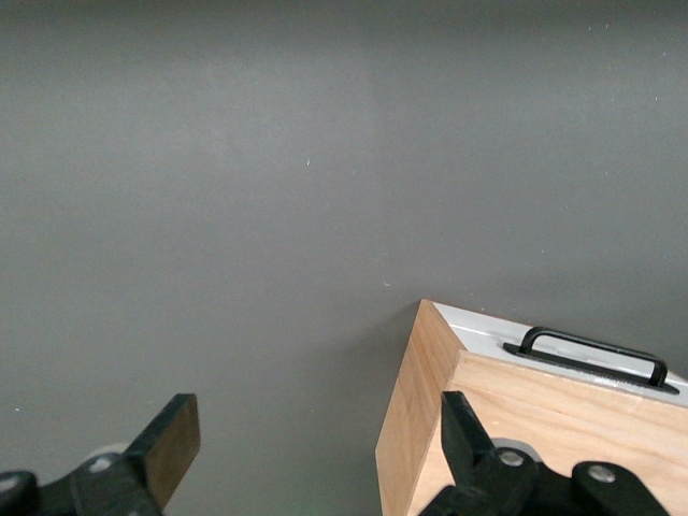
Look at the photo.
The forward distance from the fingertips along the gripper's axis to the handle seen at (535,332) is 29.1cm.
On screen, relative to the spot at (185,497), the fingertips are higher.
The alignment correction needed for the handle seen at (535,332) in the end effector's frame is 21.8cm to the right and 4.1cm down.
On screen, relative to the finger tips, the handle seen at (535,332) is higher.
